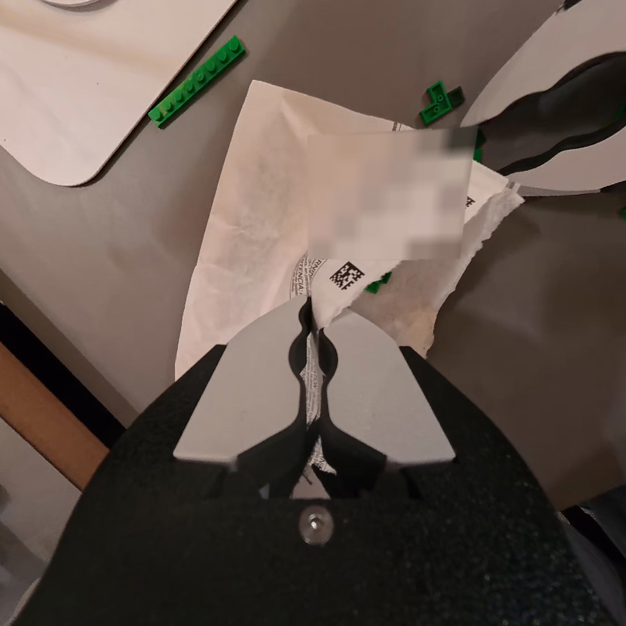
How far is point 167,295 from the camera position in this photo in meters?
0.20

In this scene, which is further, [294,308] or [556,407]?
[556,407]

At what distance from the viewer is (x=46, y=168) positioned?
179 mm

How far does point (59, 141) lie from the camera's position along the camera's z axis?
0.17 meters

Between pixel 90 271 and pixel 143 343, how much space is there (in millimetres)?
58

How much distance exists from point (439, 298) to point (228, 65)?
17.4 cm

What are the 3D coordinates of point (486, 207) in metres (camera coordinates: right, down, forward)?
(0.072, -0.043, 0.124)

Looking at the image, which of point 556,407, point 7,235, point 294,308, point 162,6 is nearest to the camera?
point 294,308

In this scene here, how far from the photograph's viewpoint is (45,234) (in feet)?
0.63

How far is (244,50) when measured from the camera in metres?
0.16

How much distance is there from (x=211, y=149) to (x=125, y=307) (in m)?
0.12

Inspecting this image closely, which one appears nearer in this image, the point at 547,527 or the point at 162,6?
the point at 547,527

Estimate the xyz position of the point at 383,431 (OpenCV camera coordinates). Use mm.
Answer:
(17, 28, 69)

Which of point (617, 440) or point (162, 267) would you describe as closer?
point (162, 267)

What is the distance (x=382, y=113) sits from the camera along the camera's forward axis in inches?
6.82

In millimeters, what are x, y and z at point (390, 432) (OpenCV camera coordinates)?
(18, 28, 69)

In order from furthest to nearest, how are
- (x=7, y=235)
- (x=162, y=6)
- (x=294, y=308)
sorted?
1. (x=7, y=235)
2. (x=162, y=6)
3. (x=294, y=308)

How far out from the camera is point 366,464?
67 mm

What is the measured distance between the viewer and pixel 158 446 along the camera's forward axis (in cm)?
6.5

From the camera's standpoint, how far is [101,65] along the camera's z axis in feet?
0.54

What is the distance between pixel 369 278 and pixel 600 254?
186 mm

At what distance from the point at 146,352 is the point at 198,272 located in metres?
0.08

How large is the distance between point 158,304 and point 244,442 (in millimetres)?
168
